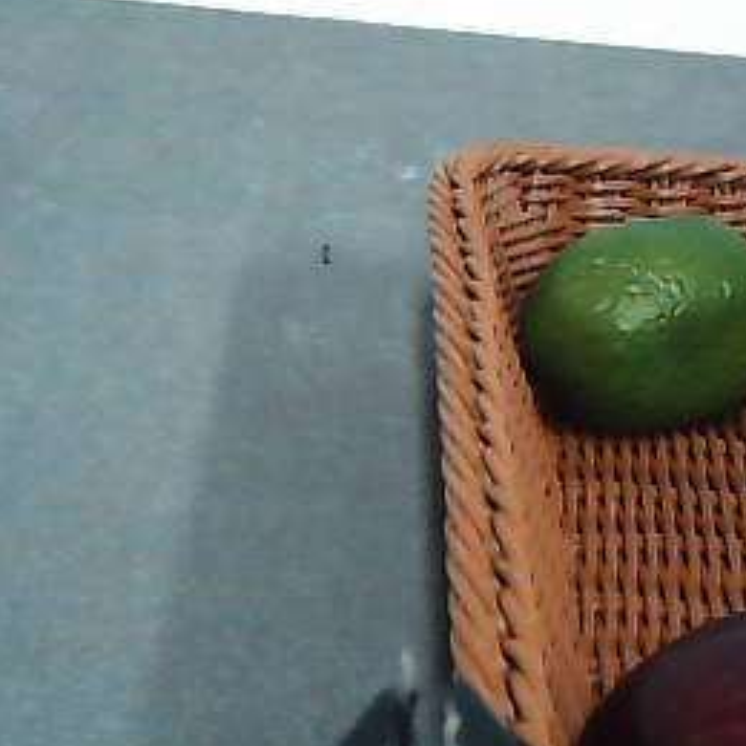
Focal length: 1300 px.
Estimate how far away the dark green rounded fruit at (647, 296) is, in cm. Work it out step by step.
True size ≈ 5.8 cm
Edges: (625, 220), (687, 426)
Size in pixels = sqrt((687 - 625)^2 + (426 - 220)^2) = 215 px
Distance from the camera = focal length * true size / size in pixels = 1300 * 5.8 / 215 = 35.1 cm
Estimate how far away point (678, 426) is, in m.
0.360
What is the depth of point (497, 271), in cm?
37.2
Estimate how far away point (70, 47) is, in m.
0.640
